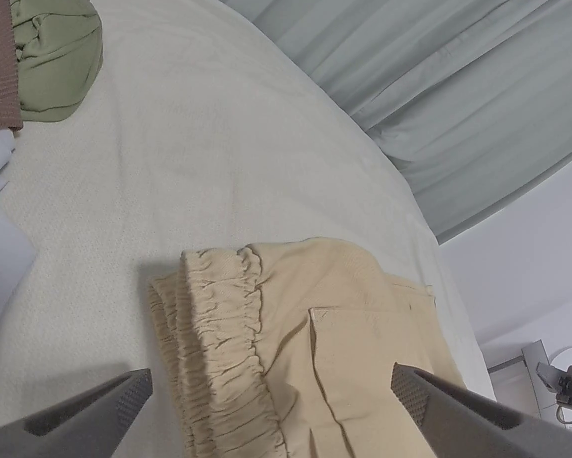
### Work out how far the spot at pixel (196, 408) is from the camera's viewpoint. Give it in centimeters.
8.2 cm

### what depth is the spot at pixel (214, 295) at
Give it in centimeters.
9.6 cm

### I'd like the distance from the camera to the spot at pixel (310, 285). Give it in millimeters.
150 mm

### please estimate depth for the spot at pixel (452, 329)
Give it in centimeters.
50.7 cm

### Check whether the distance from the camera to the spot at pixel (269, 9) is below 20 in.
no

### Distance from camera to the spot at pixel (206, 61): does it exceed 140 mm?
yes

